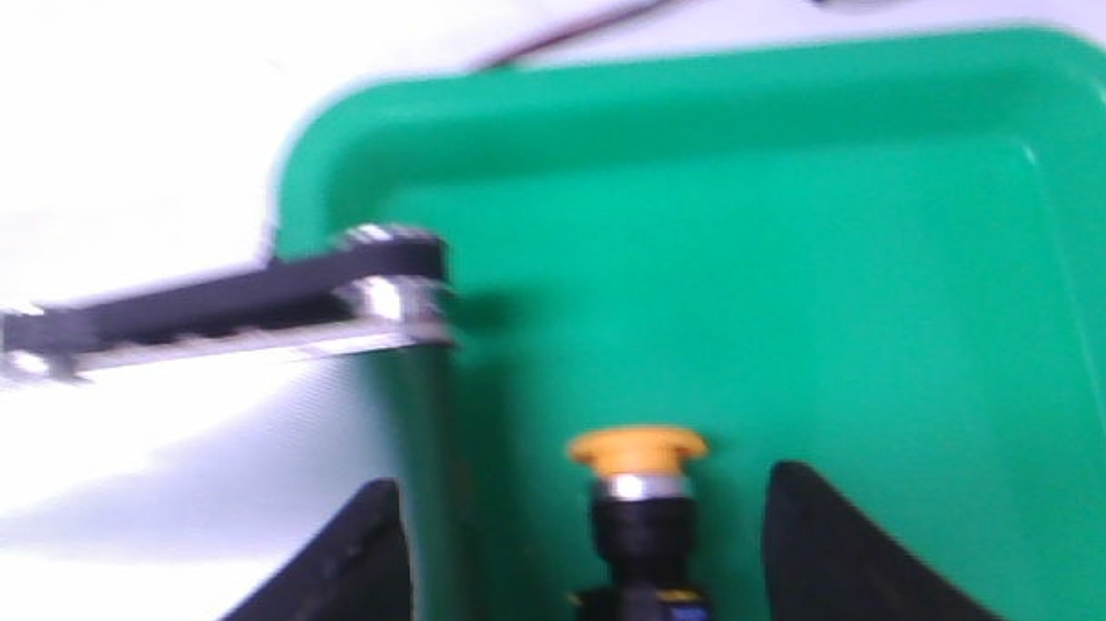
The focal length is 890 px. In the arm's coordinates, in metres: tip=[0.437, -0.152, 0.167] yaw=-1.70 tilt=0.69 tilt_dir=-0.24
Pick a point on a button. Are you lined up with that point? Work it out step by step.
Button: at (640, 581)
Going straight down, the gripper lands at: (552, 572)
Error right in the picture ~ 0.022 m
Error up in the picture ~ -0.003 m
Picture right, in the arm's axes = (cos(yaw), sin(yaw)) = (cos(-1.70), sin(-1.70)) = (-0.129, -0.992)
Picture up, in the arm's axes = (-sin(yaw), cos(yaw)) = (0.992, -0.129)
Move = error right * picture right + error up * picture up = 0.022 * (-0.129, -0.992) + (-0.003) * (0.992, -0.129) = (-0.006, -0.021) m
Target = tip + move = (0.437, -0.152) + (-0.006, -0.021) = (0.431, -0.173) m
Distance to move = sqrt((-0.006)**2 + (-0.021)**2) = 0.022 m
Lined up (within 0.02 m)? 0.022 >= 0.02, so no
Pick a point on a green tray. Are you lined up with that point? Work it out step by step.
Green tray: at (913, 299)
Going straight down, the gripper lands at: (552, 572)
Error right in the picture ~ 0.116 m
Error up in the picture ~ 0.082 m
Picture right, in the arm's axes = (cos(yaw), sin(yaw)) = (cos(-1.70), sin(-1.70)) = (-0.129, -0.992)
Picture up, in the arm's axes = (-sin(yaw), cos(yaw)) = (0.992, -0.129)
Move = error right * picture right + error up * picture up = 0.116 * (-0.129, -0.992) + 0.082 * (0.992, -0.129) = (0.066, -0.126) m
Target = tip + move = (0.437, -0.152) + (0.066, -0.126) = (0.503, -0.278) m
Distance to move = sqrt(0.066**2 + (-0.126)**2) = 0.142 m
Lined up (within 0.02 m)? 0.142 >= 0.02, so no
